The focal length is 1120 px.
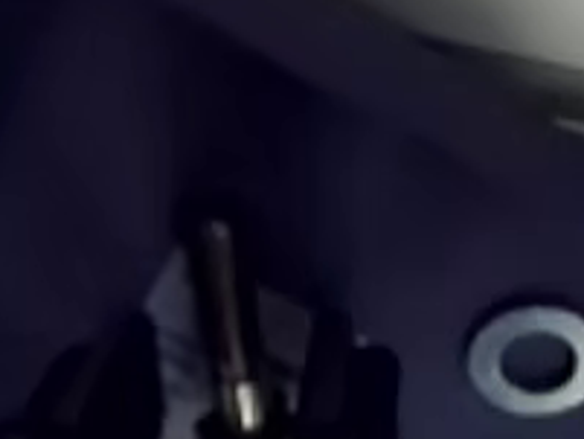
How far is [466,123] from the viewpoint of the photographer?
14.5 centimetres

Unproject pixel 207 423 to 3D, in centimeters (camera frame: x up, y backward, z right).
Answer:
(-3.5, -19.2, -1.5)

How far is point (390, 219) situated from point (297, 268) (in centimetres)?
1.8

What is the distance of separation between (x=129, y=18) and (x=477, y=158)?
0.058 metres

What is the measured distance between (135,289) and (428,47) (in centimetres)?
6.4

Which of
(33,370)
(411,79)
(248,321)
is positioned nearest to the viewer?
(411,79)

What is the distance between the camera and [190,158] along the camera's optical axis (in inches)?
6.85

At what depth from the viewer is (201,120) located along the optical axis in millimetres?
170

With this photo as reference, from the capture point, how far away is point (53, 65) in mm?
168

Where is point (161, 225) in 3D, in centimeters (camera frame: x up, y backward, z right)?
(-0.1, -18.1, -2.1)

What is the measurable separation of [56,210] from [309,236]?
0.042 m

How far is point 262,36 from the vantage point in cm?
13.5

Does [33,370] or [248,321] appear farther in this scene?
[33,370]

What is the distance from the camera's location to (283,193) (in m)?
0.175

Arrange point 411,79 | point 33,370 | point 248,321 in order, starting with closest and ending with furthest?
point 411,79, point 248,321, point 33,370

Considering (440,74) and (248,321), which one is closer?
(440,74)

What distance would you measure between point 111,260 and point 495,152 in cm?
7.2

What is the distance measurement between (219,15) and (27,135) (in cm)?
5.5

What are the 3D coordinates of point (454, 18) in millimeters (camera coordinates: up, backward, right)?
(30, -161, 24)

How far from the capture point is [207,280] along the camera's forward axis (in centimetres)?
17.4

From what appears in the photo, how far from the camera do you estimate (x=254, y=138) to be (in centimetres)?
17.0

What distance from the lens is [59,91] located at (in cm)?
17.0
